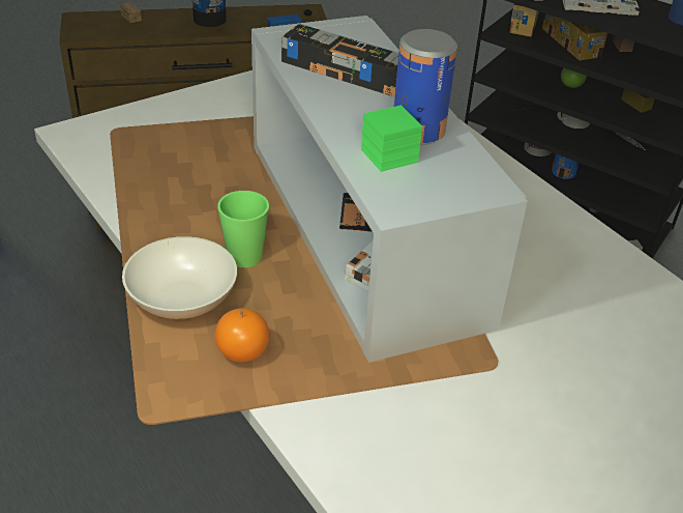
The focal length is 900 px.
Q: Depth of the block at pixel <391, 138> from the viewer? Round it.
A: 1.01 m
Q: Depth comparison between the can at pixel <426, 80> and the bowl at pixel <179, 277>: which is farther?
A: the bowl
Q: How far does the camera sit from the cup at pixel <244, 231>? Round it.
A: 1.16 m
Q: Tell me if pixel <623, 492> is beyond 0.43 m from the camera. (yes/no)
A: yes
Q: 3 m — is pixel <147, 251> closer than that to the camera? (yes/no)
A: yes
